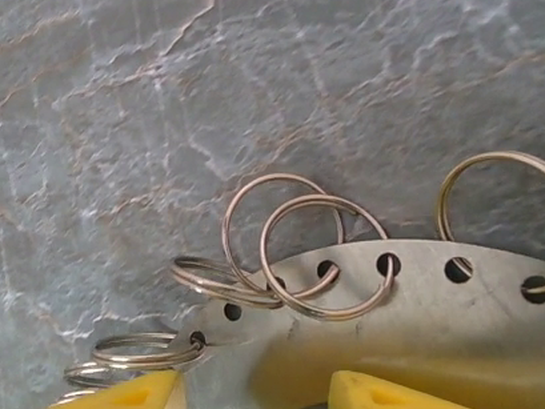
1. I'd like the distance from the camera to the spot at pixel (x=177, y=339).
11.5 centimetres
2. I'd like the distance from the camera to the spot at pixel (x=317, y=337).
9.7 centimetres
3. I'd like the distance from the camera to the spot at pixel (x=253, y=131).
10.6 centimetres
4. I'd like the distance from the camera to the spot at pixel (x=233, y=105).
10.8 centimetres
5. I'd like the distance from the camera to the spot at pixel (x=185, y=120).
11.4 centimetres
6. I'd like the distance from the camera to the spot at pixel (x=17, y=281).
14.1 centimetres
